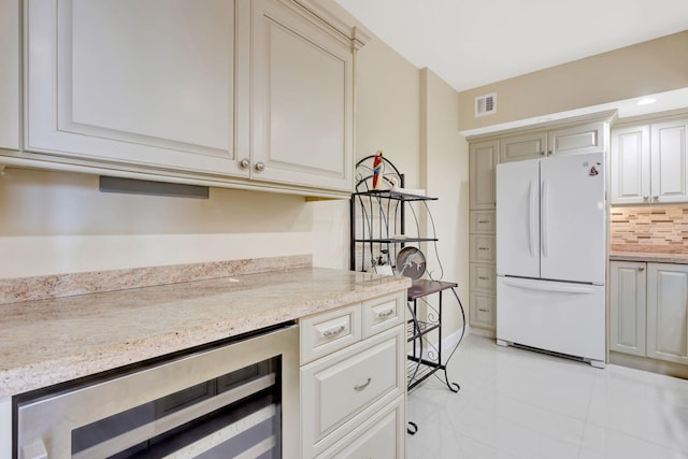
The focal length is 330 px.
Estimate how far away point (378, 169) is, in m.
2.008
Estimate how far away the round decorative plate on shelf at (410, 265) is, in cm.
225.2
